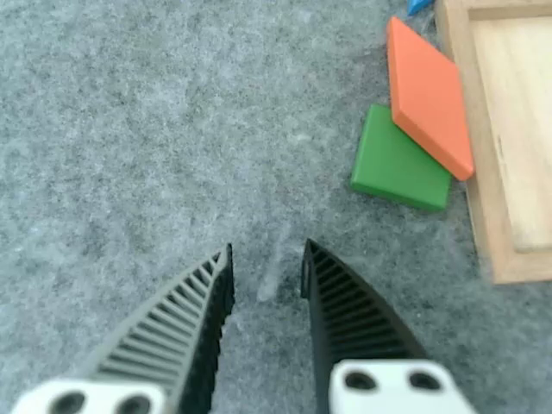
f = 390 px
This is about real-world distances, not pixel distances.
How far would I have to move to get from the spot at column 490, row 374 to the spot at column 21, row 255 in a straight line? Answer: About 180 mm.
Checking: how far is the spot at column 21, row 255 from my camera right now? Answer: About 150 mm.
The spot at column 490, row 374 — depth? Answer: About 141 mm.
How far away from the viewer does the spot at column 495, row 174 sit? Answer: About 146 mm.
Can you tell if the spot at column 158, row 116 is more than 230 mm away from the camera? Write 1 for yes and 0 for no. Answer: 0
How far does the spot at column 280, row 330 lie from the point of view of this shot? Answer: About 144 mm.
